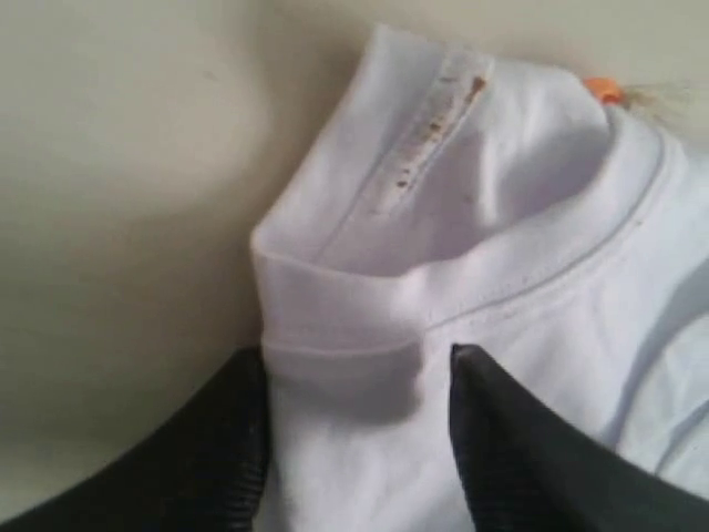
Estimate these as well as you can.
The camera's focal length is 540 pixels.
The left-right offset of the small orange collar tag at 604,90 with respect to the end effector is 69 millimetres right.
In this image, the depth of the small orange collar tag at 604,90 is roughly 155 millimetres.
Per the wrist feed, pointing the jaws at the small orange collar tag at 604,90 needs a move up.
